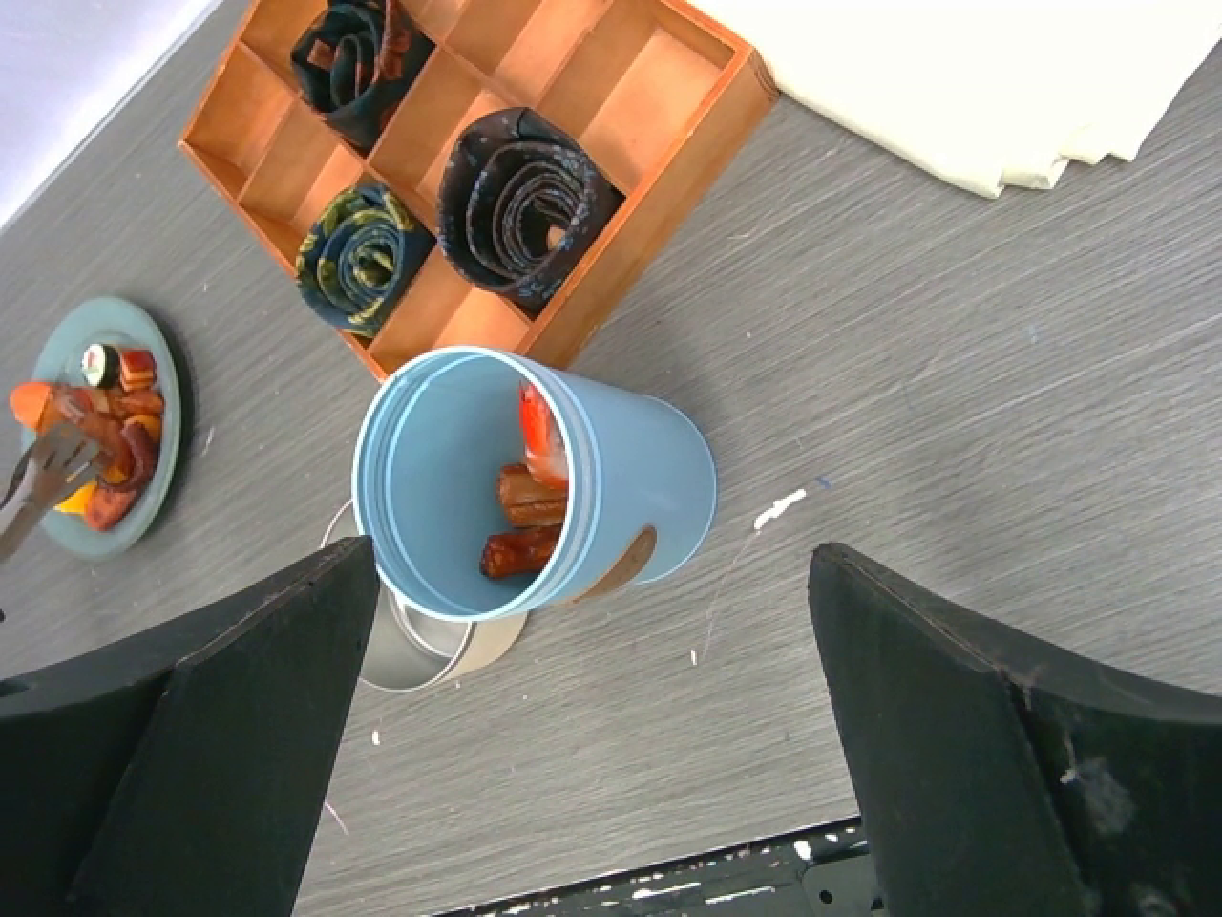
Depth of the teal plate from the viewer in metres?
0.622 m.
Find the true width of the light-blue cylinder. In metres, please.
0.089 m.
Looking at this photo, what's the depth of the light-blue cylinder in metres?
0.333 m.
